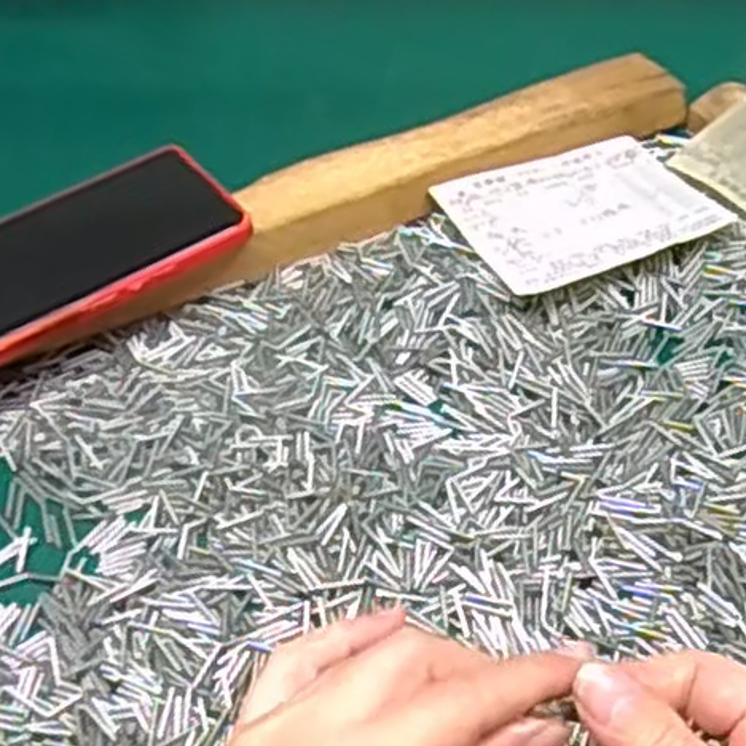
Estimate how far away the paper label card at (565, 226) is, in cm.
49.9
